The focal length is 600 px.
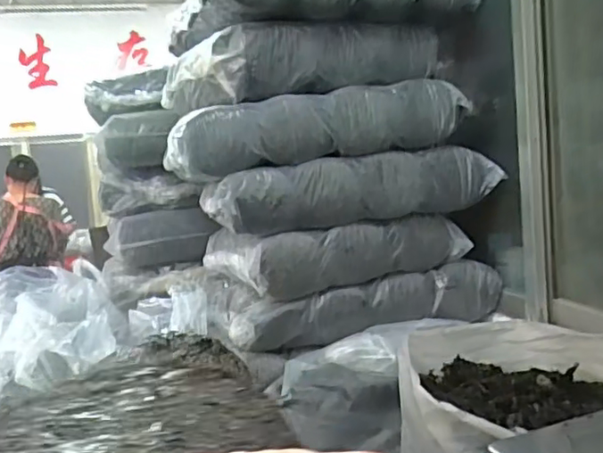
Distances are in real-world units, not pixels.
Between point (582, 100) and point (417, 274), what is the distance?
648 millimetres

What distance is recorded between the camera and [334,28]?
1.650 metres

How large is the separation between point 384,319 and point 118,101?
4.328 ft

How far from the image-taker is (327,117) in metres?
1.601

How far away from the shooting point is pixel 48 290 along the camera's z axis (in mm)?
2094

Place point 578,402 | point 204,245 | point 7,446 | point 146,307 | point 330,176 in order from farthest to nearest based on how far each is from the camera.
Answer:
point 204,245 → point 146,307 → point 330,176 → point 578,402 → point 7,446

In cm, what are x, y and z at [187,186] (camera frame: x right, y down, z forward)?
(-43.9, -15.3, 229.9)

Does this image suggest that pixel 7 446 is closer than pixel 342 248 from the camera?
Yes

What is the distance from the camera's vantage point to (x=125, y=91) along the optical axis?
7.405ft

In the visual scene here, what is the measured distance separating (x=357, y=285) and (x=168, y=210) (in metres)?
0.926

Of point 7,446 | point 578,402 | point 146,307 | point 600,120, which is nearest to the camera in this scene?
point 7,446

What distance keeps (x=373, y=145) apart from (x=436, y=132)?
18.8cm

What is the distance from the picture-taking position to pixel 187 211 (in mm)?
2302

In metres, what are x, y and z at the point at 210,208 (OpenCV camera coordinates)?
(-0.252, -0.051, 1.661)

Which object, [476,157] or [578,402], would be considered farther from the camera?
[476,157]

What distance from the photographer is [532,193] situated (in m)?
1.618

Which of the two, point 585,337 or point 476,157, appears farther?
point 476,157

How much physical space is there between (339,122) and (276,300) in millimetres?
519

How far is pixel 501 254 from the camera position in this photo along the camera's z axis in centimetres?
195.0

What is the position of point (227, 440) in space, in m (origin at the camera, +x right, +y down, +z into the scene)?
(-0.044, 0.125, 0.350)

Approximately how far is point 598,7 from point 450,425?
1.018 m

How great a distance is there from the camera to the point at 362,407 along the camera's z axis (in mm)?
1568

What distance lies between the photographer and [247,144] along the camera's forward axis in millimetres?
1595
